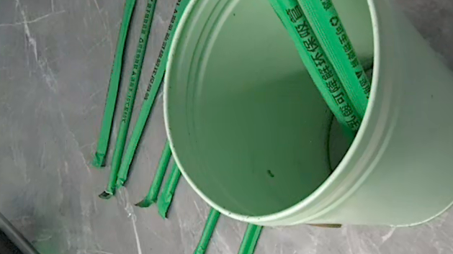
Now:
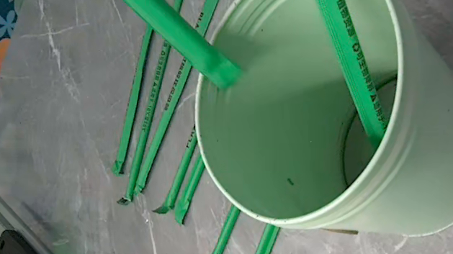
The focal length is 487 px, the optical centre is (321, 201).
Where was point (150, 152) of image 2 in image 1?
[131, 143]
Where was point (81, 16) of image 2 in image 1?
[56, 3]
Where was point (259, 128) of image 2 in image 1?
[235, 118]
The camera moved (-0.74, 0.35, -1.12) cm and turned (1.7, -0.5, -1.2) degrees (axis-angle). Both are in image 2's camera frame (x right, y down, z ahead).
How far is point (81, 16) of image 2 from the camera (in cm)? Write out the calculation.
Same point in image 1: (56, 3)
Lens distortion: small, but non-square pixels can throw off triangulation
Depth ~ 53.8 cm
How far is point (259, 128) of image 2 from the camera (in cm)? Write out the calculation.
Same point in image 1: (235, 118)
Lens distortion: small, but non-square pixels can throw off triangulation
Depth ~ 25.8 cm
